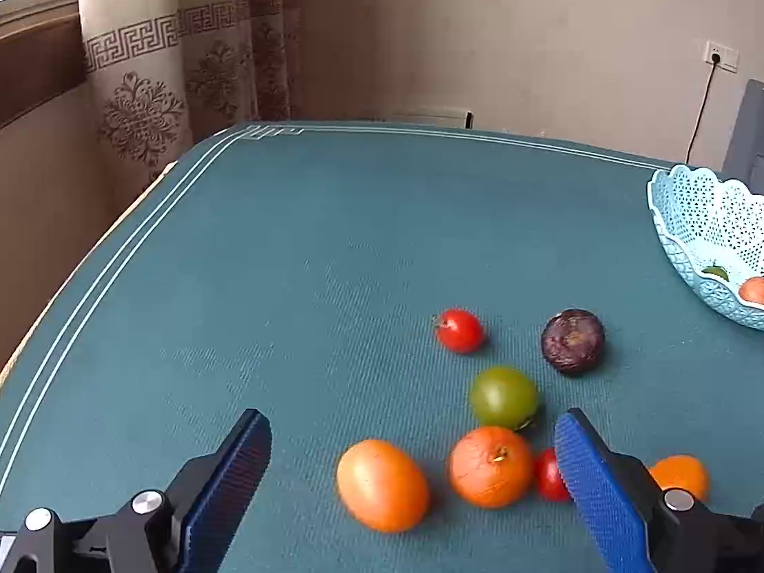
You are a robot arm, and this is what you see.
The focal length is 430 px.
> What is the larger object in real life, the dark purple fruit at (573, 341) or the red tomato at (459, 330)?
dark purple fruit
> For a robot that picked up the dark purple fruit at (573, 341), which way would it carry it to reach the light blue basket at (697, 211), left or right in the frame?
right
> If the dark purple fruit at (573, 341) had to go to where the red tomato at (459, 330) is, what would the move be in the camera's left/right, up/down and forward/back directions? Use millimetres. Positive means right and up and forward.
[-70, 8, 3]
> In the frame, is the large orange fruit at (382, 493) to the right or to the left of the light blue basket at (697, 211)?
left
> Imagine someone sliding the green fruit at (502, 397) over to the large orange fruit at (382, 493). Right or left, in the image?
left
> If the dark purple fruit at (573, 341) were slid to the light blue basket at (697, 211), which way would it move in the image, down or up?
up
